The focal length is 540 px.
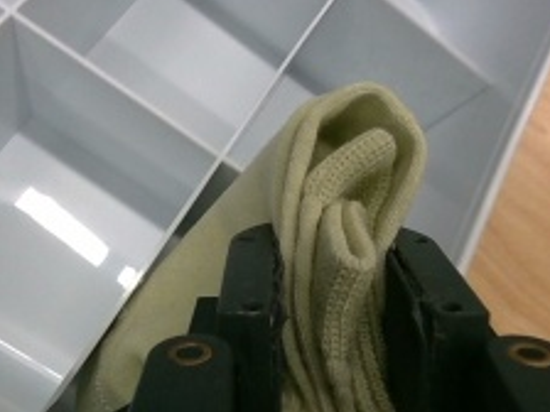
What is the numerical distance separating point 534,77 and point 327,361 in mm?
123

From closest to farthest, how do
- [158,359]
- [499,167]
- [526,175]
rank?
[158,359] → [499,167] → [526,175]

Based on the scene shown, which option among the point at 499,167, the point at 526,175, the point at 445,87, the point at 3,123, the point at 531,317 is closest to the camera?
the point at 499,167

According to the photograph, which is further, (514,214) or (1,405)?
(514,214)

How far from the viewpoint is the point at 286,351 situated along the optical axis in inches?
3.64

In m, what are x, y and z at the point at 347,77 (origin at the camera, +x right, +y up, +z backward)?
(0.027, 0.048, -0.203)

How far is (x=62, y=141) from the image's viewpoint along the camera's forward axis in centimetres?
17.8

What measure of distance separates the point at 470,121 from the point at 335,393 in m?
0.124

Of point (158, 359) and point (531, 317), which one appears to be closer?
point (158, 359)

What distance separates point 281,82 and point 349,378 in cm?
14.5

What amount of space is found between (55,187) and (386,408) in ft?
0.432

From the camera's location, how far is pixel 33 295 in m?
0.165

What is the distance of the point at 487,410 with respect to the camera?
0.072 m

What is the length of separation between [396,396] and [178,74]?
5.98 inches

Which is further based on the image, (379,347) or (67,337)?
(67,337)

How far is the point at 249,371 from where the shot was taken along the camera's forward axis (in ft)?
0.256

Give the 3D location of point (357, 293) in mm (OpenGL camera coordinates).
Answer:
(14, -15, -91)

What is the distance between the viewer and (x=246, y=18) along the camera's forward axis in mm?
208

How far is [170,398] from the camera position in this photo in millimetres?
64

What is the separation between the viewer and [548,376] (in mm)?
67

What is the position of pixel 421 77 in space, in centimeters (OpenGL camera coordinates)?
(5.1, 4.5, -18.9)

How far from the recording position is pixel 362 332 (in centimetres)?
9.6
